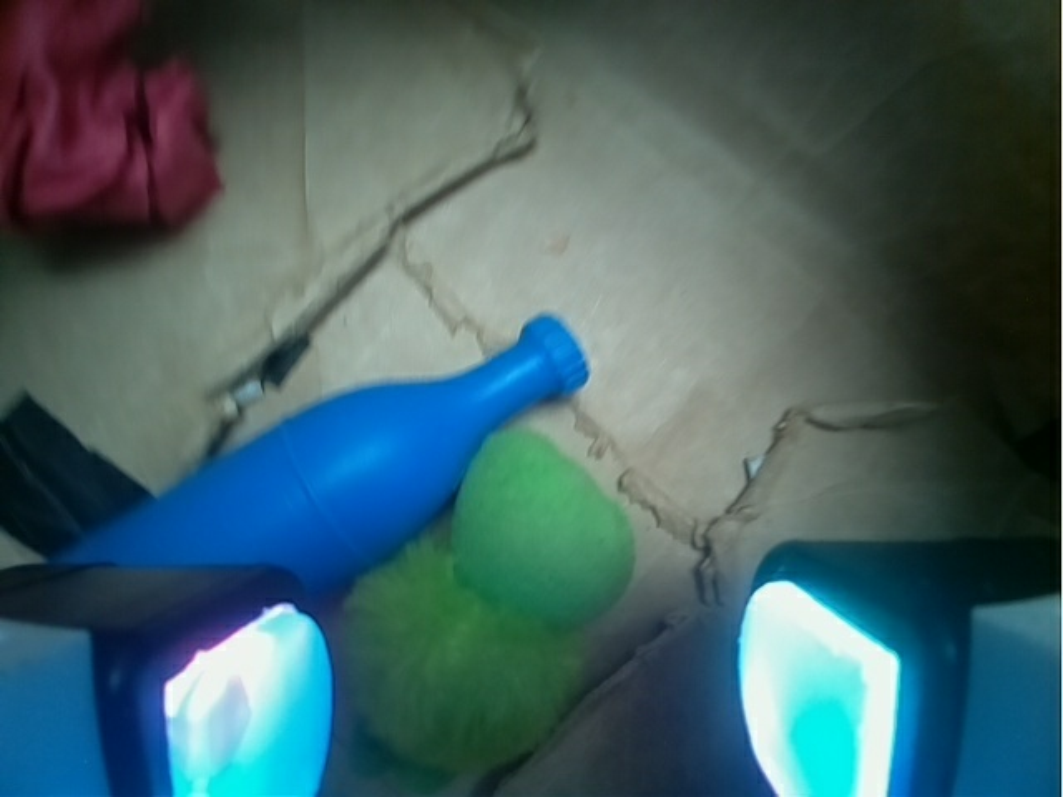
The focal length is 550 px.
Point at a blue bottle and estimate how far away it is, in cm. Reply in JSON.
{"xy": [323, 497], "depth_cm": 9.6}
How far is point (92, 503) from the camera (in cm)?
11.8
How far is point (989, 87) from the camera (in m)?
0.09
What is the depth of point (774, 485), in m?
0.12
